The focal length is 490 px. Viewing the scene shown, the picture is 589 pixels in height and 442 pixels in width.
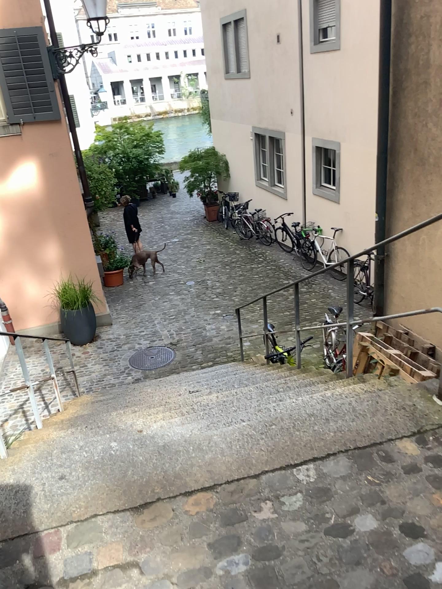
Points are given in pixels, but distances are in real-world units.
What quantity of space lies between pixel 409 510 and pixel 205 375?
287 cm

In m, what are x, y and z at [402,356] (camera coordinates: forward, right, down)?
(4.53, 1.69, 0.64)

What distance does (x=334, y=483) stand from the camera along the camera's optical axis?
1883 mm

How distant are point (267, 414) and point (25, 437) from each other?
5.46 feet

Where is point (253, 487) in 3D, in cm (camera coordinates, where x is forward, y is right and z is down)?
(190, 13, 78)

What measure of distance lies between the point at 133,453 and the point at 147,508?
0.32 m

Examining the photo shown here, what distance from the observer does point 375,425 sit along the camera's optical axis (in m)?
2.15

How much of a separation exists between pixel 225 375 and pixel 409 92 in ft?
9.73

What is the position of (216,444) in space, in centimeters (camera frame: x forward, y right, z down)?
(211, -2, 67)

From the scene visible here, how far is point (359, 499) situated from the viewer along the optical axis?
180cm

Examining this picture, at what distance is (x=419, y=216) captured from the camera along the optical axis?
432 centimetres

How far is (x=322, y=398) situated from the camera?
2.59 m

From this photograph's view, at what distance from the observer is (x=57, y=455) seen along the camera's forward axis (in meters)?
2.28

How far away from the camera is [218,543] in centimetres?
169

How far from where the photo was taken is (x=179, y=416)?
2977 mm

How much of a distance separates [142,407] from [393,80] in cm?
363

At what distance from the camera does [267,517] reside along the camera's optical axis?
1766 mm

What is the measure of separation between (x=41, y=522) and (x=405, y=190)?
4119mm
